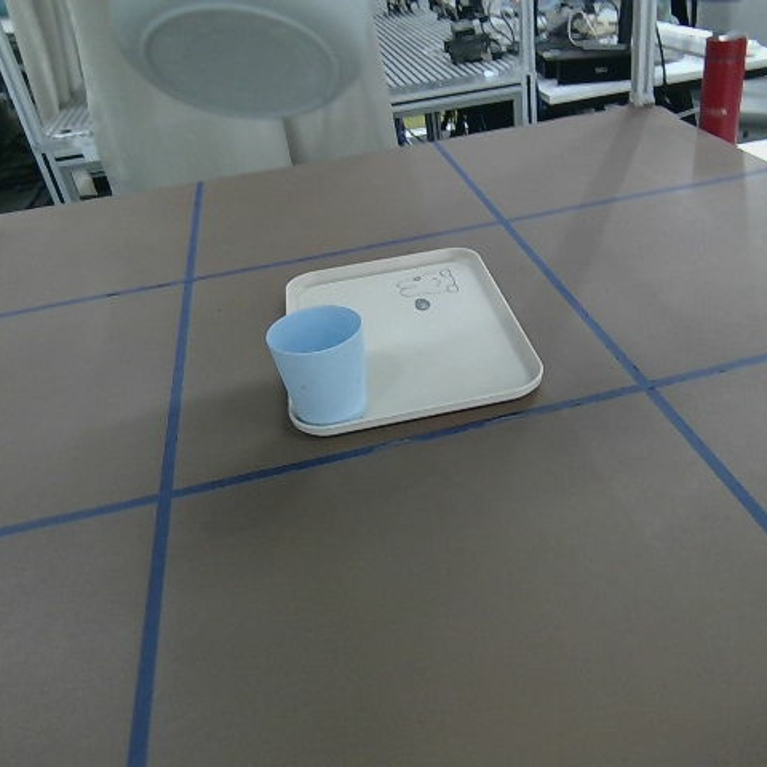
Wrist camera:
need width of the blue cup at pixel (336, 392)
Reply in plain English. Answer: Just about 6.7 centimeters.
Check the length of the blue cup at pixel (336, 392). Reply in plain English. Answer: It measures roughly 9.8 centimeters.
From this vantage point, how far off is the blue cup at pixel (336, 392)? Reply in plain English. Answer: About 59.1 centimeters from the camera.
